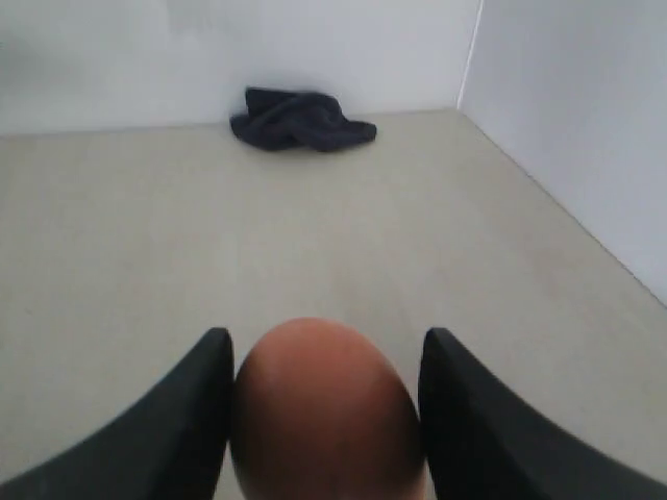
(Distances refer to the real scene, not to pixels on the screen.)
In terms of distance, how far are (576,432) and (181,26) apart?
2.097 ft

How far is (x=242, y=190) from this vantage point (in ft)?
2.111

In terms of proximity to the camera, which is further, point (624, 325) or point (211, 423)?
point (624, 325)

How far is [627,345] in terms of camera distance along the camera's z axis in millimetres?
468

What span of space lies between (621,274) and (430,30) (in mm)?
446

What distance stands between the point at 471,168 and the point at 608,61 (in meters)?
0.219

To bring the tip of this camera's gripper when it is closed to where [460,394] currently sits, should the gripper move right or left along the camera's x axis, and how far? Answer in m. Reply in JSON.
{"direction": "right", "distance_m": 0.024}

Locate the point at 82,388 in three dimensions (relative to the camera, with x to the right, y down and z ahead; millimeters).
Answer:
(-190, 123, 397)

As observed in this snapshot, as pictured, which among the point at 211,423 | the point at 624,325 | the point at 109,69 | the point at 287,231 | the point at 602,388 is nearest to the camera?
the point at 211,423

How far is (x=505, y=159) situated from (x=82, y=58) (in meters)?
0.594

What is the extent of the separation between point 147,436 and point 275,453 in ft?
0.118

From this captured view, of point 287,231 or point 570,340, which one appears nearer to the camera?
point 570,340

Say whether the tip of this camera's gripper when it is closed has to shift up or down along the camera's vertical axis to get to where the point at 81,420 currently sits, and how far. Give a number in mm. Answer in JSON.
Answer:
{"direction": "down", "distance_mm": 107}

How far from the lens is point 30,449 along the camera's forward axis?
35.5 cm

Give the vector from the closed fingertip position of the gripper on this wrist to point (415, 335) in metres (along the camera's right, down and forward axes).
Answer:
(0.076, 0.065, 0.341)

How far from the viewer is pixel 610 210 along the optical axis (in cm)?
56.8

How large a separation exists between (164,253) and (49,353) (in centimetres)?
14.6

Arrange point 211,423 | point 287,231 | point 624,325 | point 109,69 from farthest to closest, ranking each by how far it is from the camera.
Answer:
point 109,69
point 287,231
point 624,325
point 211,423

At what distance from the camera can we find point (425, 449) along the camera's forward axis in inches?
4.45

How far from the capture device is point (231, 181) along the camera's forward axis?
65.8 cm

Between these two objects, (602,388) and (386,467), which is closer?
(386,467)

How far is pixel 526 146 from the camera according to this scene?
69.8 cm

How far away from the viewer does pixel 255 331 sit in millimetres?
454

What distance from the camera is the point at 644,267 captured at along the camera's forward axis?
53.1 cm

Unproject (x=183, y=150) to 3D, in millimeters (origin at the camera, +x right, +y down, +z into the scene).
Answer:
(-205, -108, 717)

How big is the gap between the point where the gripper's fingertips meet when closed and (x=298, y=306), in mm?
366

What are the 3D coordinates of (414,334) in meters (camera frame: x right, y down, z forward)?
(0.074, 0.096, 0.462)
